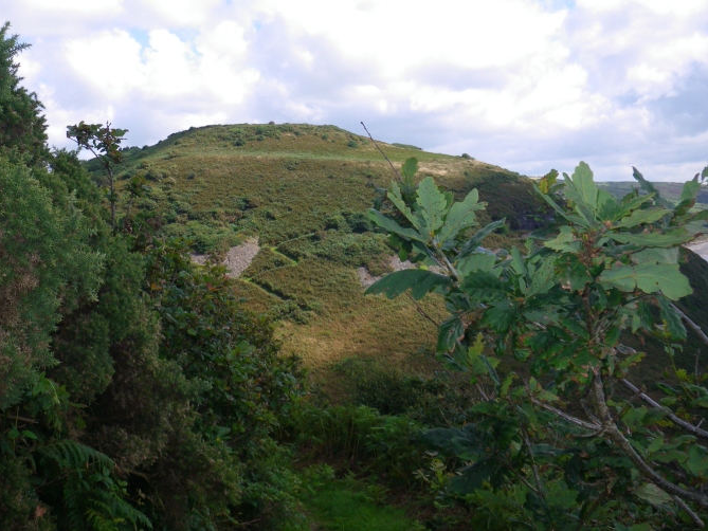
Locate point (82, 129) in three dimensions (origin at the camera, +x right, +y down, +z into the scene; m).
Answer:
(-2.06, -1.03, 4.40)

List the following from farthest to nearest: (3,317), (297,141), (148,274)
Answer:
(297,141)
(148,274)
(3,317)

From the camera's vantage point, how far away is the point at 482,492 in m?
2.00

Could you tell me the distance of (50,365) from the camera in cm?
252

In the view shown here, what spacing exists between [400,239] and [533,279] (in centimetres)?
34

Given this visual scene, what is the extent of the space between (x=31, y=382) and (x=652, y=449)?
2.24m

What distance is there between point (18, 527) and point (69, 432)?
48cm

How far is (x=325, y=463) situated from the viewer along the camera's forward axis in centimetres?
685

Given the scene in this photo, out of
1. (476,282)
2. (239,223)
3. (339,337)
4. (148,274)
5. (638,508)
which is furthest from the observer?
(239,223)

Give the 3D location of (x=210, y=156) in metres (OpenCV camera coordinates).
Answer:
(-9.23, -7.03, 37.22)

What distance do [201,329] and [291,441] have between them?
145 inches

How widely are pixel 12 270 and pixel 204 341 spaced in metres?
2.42

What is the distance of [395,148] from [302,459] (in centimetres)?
4278

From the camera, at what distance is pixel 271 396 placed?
5.29m

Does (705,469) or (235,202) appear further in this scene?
(235,202)

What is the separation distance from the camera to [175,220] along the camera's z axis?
2776 centimetres

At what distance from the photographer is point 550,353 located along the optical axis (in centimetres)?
129

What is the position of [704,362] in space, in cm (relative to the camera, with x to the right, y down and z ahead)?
(870, 240, 1446)

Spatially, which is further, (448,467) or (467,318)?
(448,467)

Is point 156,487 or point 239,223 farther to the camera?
point 239,223

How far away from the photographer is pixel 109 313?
117 inches

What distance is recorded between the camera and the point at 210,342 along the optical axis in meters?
4.66

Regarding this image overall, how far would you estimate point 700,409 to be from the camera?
8.20ft
